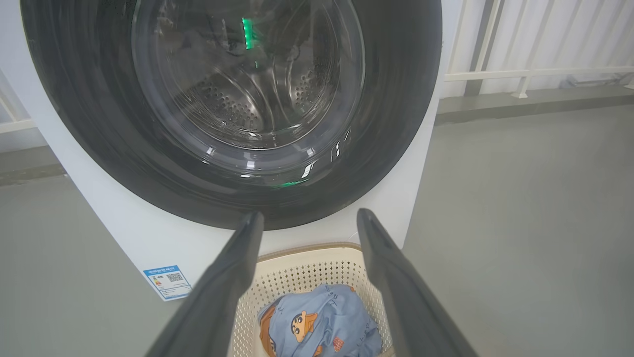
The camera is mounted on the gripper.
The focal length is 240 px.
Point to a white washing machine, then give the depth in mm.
124,233, 396 millimeters

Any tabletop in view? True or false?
False.

